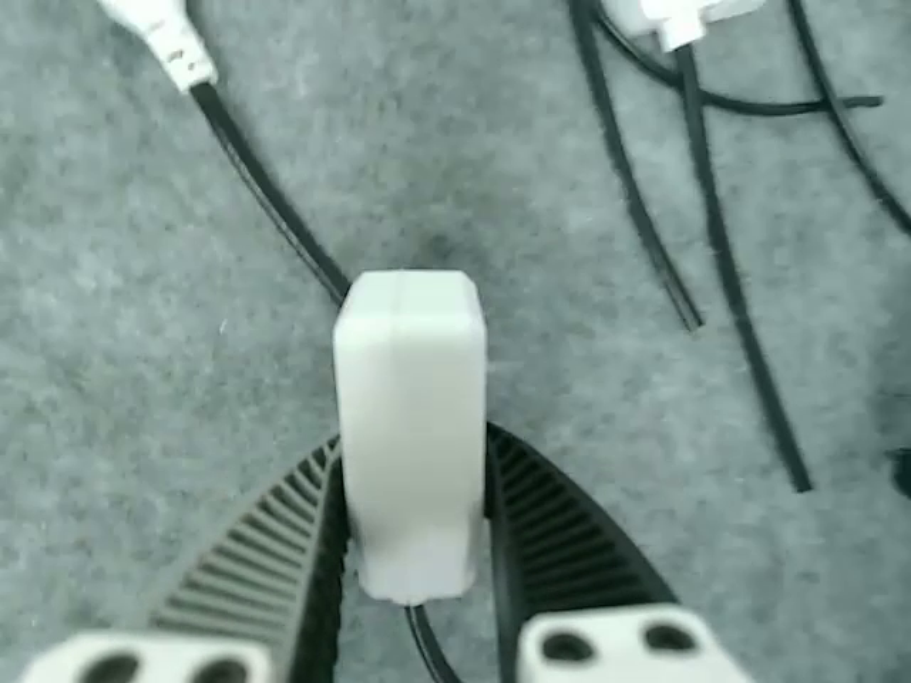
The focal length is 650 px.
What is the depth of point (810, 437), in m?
0.168
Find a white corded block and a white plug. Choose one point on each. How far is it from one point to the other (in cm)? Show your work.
White corded block: at (432, 447), depth: about 10.3 cm
White plug: at (175, 39), depth: about 12.6 cm
Offset across the image: about 9.0 cm
Depth offset = 12.6 - 10.3 = 2.3 cm
Total distance = sqrt(offset across the image^2 + depth offset^2) = sqrt(9.0^2 + 2.3^2) = 9.3 cm
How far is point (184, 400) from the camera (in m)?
0.140
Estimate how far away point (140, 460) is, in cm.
14.1
